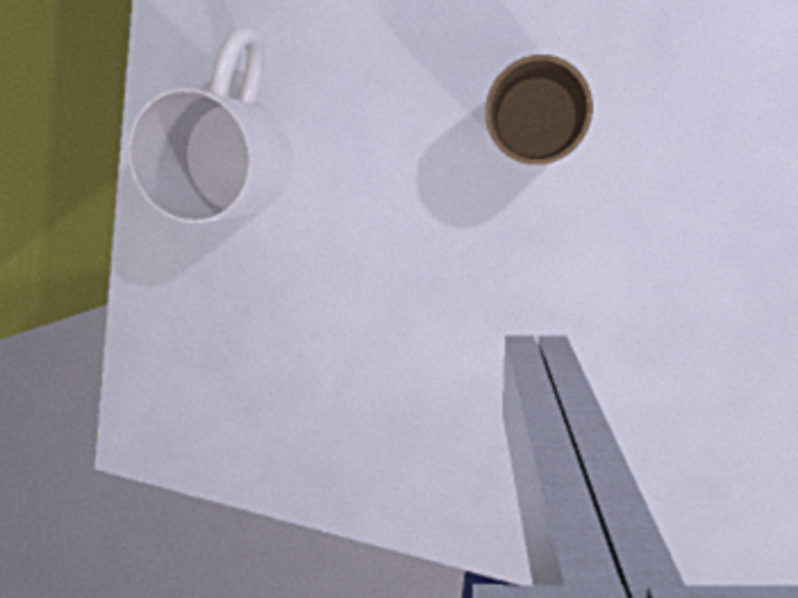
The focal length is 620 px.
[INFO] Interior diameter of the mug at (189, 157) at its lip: 2.7 in
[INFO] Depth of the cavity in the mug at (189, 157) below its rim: 2.3 in
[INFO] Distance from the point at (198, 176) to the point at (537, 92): 8.6 in
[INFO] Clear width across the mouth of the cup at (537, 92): 1.9 in
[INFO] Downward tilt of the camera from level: 74°
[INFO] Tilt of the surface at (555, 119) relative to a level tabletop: 0°
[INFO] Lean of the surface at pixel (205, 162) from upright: 90°
